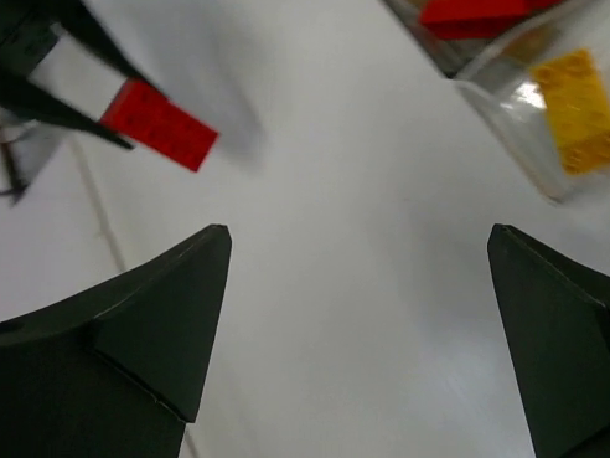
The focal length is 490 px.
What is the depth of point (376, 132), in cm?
33.9
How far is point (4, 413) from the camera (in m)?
0.06
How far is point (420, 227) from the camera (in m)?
0.32
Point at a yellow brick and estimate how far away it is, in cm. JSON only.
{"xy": [579, 116], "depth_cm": 25.3}
